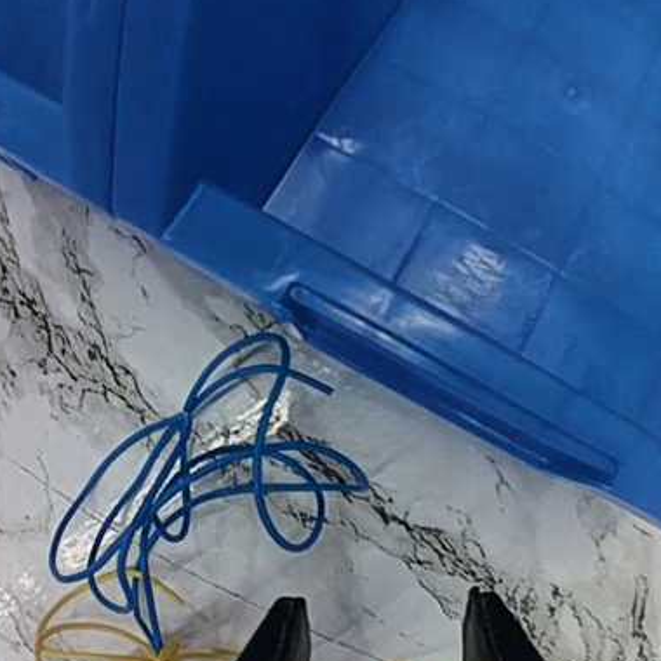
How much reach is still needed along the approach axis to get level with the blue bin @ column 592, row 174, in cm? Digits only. 11.6
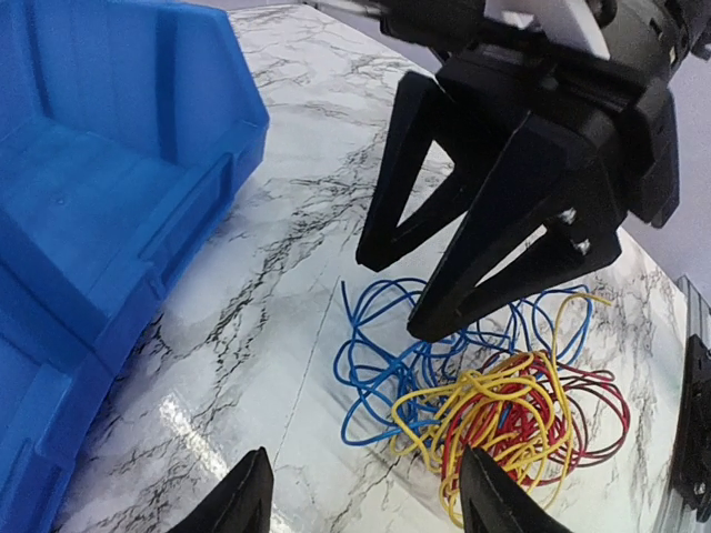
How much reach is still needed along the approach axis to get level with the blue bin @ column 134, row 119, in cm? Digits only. 16.1
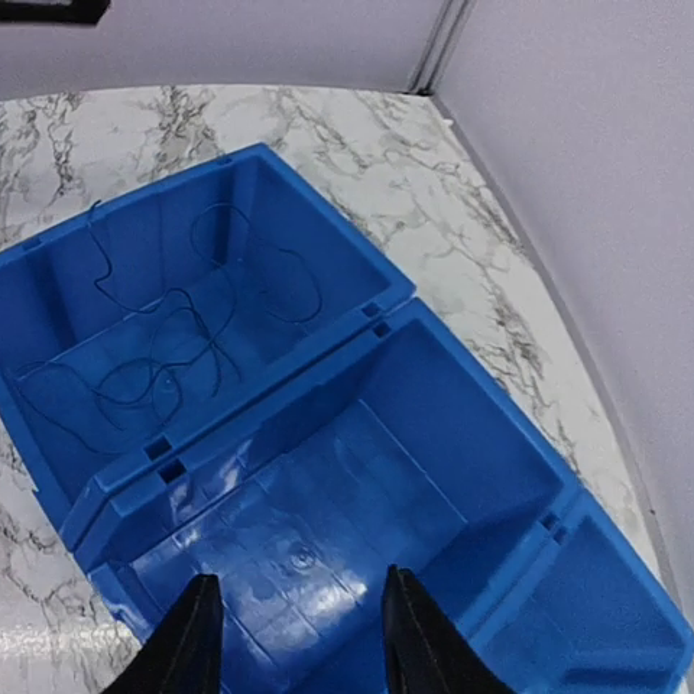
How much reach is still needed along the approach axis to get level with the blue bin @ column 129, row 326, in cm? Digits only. 26.6
